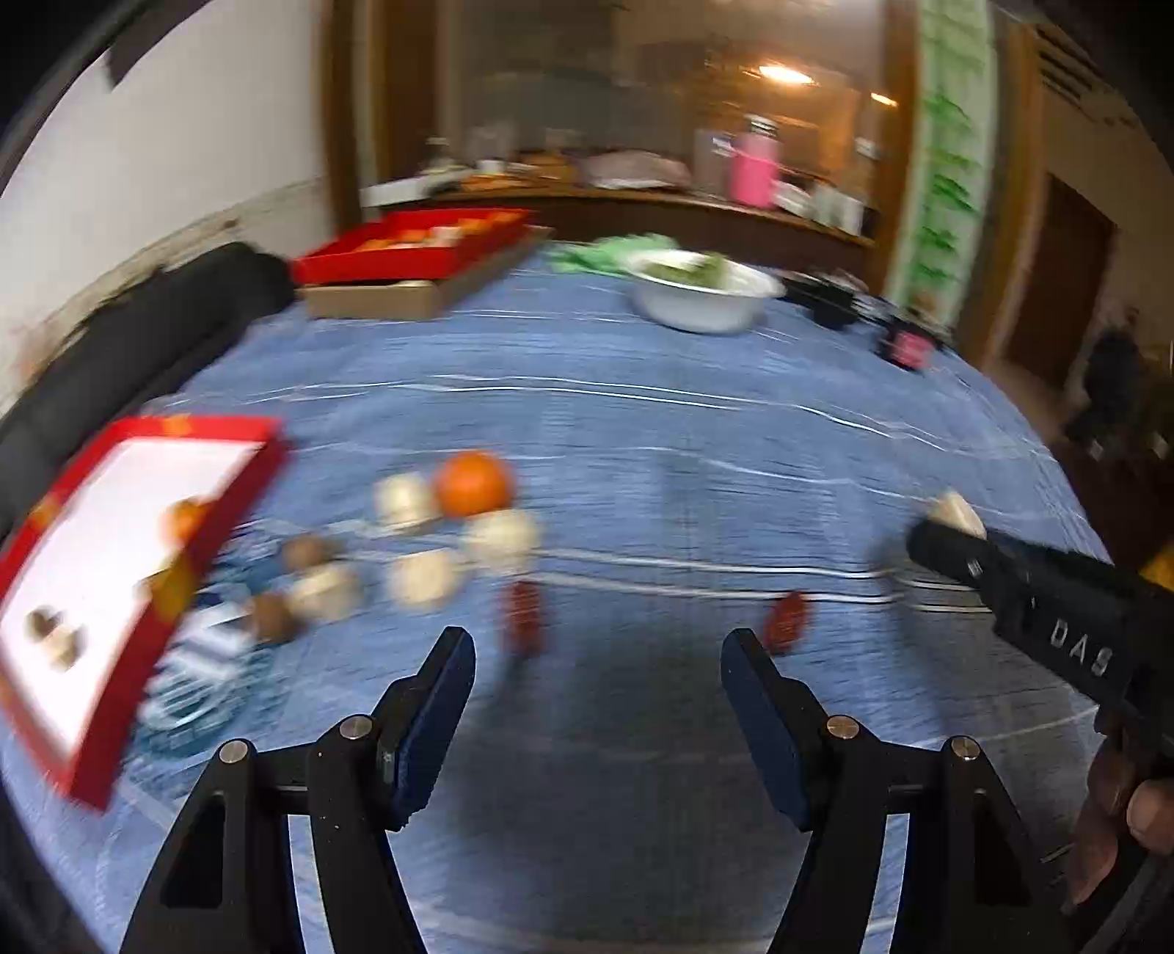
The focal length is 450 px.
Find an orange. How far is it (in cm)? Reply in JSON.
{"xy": [475, 481], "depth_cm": 19.2}
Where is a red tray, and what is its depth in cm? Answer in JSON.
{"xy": [336, 263], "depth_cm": 39.6}
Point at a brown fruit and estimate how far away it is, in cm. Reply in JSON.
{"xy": [307, 551], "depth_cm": 17.3}
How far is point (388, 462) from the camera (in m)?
0.243
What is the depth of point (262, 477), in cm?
22.3
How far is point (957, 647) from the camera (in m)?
0.157
